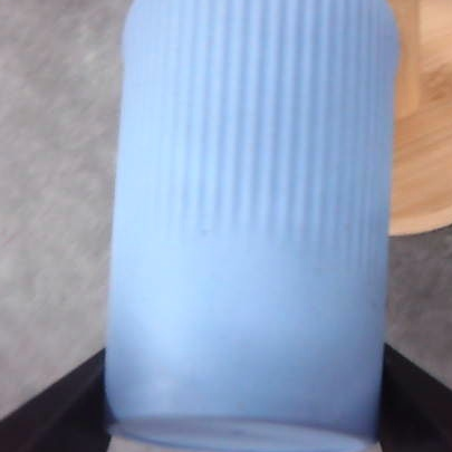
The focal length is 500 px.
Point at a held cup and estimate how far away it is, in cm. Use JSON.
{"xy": [251, 219], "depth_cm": 8.6}
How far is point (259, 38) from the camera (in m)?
0.090
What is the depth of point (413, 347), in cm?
25.6
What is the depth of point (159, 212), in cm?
9.1
